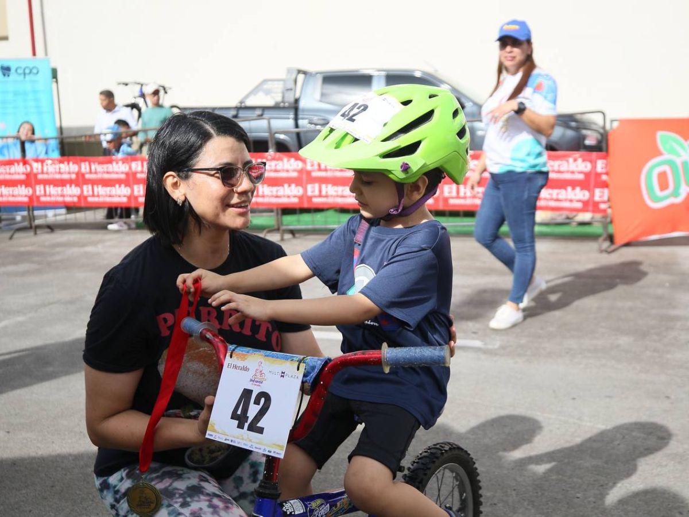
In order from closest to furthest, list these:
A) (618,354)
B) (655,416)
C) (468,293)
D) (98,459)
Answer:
(98,459), (655,416), (618,354), (468,293)

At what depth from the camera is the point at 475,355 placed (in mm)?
5562

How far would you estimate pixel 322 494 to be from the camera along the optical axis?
2.51 m

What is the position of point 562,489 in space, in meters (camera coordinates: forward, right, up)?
(3.66, 1.00, -1.06)

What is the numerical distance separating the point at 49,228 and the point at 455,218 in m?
6.01

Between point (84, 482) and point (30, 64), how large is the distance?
1065 cm

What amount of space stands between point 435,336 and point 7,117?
12.3 m

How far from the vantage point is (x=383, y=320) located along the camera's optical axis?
242 cm

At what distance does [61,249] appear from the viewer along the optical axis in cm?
1019

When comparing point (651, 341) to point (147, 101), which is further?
point (147, 101)

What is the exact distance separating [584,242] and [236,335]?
802 centimetres

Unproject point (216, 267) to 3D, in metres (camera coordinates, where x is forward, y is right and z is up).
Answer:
(2.51, -0.40, -0.03)

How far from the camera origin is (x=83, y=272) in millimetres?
8625

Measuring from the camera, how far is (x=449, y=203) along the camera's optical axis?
32.4 feet

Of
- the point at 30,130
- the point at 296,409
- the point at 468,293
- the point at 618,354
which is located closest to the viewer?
the point at 296,409

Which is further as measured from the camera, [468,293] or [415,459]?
[468,293]

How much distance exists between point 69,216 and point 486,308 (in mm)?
8433

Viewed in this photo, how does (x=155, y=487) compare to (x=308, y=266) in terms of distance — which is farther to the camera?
(x=308, y=266)

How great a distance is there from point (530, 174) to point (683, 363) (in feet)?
5.54

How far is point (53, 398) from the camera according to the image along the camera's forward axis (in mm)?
4883

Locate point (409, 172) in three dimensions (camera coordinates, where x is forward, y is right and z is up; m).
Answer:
(2.33, 0.19, 0.25)

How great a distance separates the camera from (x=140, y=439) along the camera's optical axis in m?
2.22

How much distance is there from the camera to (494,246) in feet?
20.5
